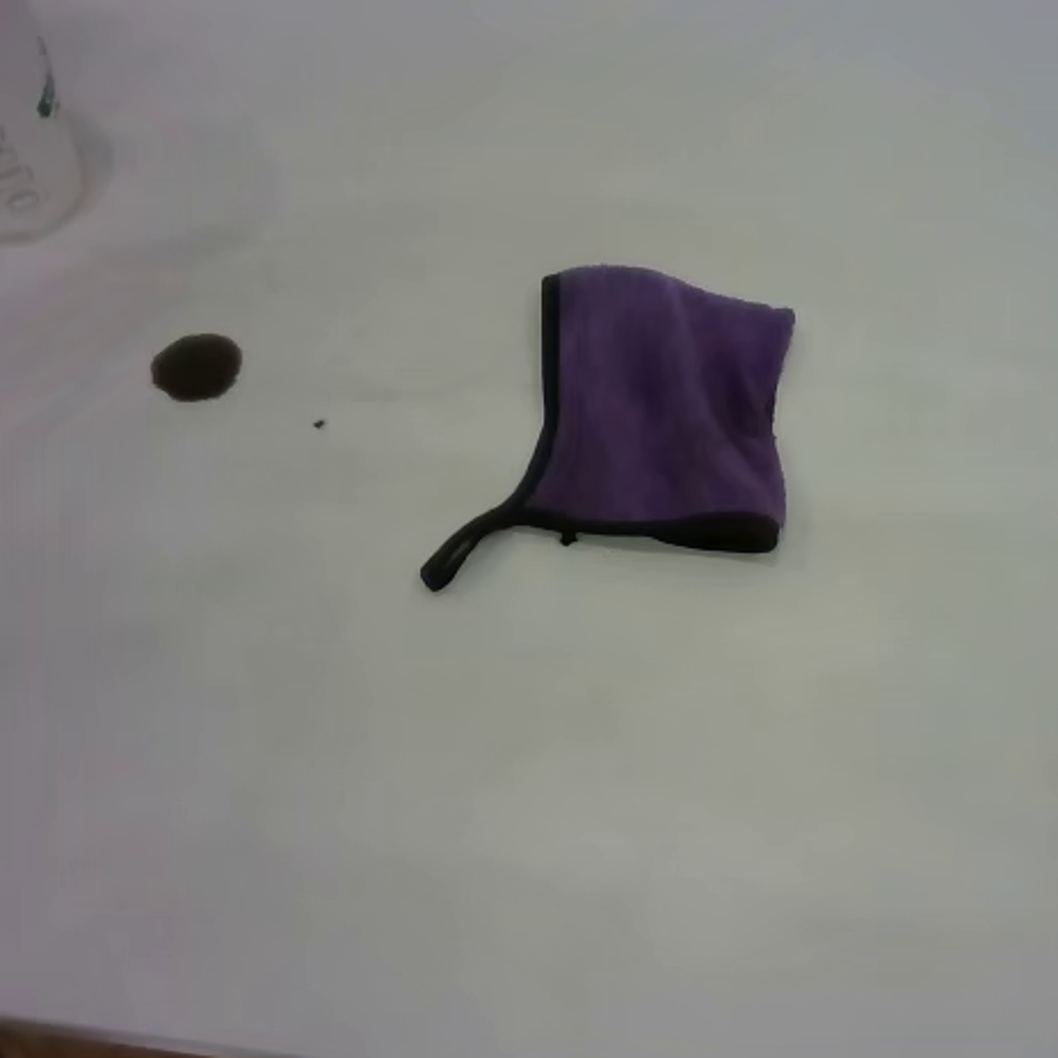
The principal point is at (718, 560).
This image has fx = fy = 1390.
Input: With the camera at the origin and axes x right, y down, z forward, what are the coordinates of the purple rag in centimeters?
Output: (-2.5, -4.6, 56.1)
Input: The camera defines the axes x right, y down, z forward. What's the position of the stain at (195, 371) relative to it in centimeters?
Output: (-21.9, -7.9, 58.5)
